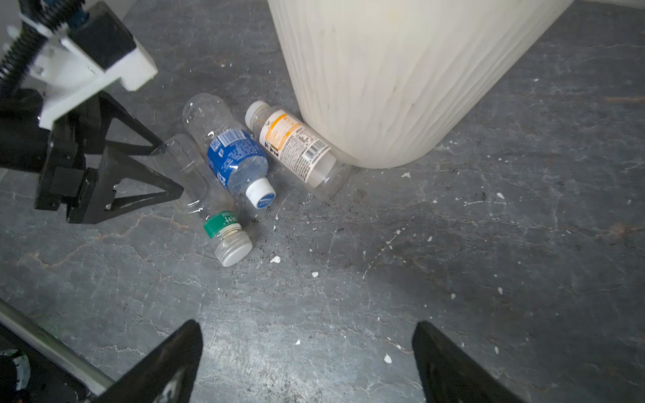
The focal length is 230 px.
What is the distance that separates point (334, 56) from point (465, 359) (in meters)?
0.167

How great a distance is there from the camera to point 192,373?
0.080 metres

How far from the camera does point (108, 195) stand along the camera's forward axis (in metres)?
0.192

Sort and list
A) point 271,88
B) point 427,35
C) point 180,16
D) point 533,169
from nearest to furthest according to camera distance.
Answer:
1. point 427,35
2. point 533,169
3. point 271,88
4. point 180,16

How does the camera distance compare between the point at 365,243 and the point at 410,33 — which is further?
the point at 365,243

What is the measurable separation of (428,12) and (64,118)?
0.869 ft

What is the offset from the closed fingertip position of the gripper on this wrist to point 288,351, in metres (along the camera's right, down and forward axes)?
(-0.022, 0.108, 0.160)

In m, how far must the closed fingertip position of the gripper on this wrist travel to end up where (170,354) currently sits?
0.049

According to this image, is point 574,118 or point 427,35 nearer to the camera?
point 427,35

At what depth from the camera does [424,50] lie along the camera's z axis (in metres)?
0.132

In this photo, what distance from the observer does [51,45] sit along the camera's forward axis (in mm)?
165

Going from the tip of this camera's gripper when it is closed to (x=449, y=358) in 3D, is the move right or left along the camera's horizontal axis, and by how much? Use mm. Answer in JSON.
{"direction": "right", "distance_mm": 49}

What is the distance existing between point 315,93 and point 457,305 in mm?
259

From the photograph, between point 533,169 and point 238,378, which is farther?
point 533,169

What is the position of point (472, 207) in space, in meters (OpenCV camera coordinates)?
(0.202, 0.007, 0.276)

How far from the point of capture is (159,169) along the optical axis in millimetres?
277

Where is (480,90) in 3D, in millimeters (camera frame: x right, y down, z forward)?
(141, -85, 184)

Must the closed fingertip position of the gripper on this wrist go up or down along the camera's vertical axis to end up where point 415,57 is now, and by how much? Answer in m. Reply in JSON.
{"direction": "up", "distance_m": 0.132}

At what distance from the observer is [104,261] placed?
0.311 meters

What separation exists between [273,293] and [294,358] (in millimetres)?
70

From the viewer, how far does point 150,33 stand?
0.432m

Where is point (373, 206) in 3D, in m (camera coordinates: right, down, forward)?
(0.083, 0.006, 0.290)

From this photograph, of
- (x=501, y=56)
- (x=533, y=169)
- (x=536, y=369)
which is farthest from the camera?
(x=533, y=169)

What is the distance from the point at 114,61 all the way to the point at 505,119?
17.02 inches

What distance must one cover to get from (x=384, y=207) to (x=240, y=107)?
262mm

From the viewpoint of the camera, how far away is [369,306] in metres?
0.258

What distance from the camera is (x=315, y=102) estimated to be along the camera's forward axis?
224 millimetres
